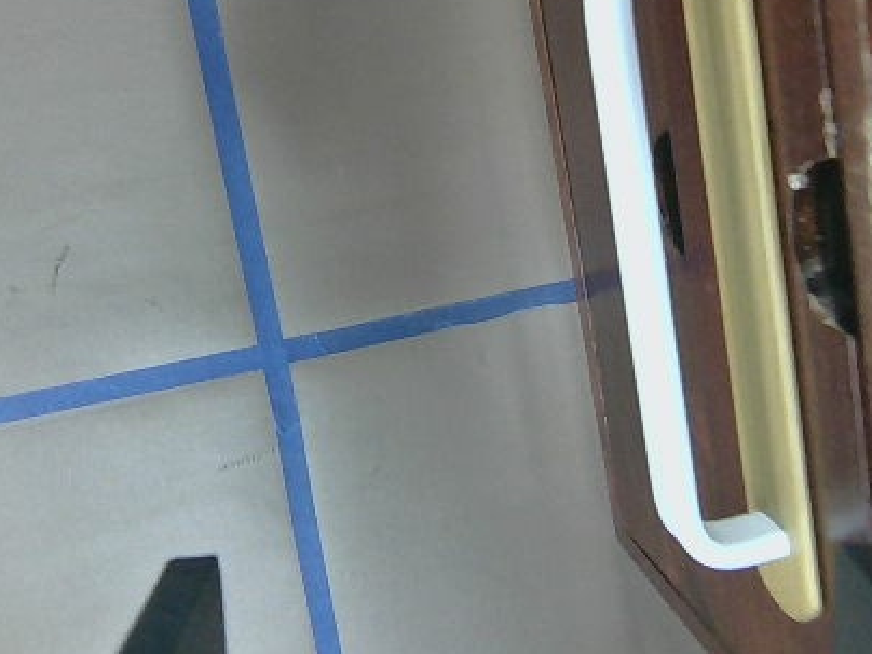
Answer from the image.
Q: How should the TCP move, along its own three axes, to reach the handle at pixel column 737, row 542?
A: right 6.2 cm, down 3.8 cm, forward 9.3 cm
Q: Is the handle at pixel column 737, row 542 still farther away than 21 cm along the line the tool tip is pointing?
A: no
